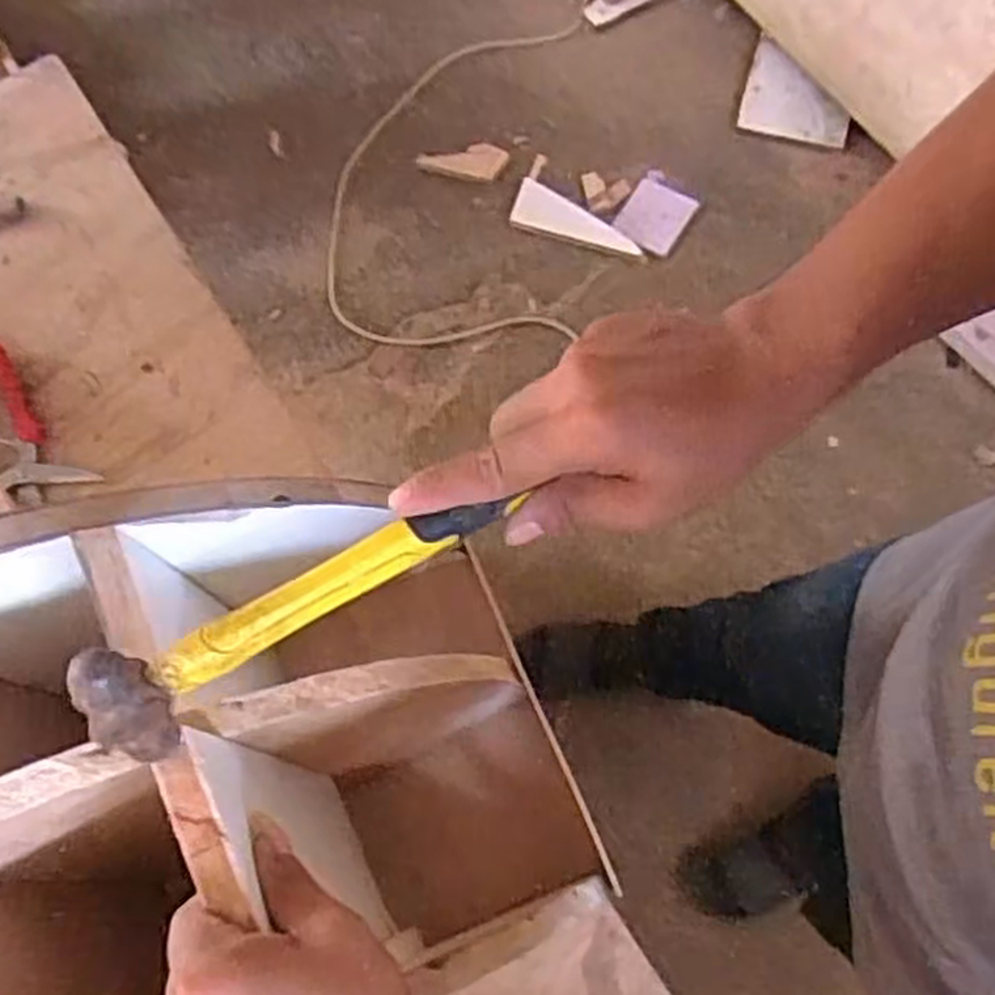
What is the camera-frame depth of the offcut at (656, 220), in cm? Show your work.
Edges: (684, 191), (640, 251)
Physical size parallel to the image plane ≈ 13.1 cm
Size in pixels = sqrt((684 - 640)^2 + (251 - 191)^2) = 74 px
Focal length ≈ 970 px
Depth = focal length * physical size / size in pixels = 970 * 13.1 / 74 = 171.7 cm
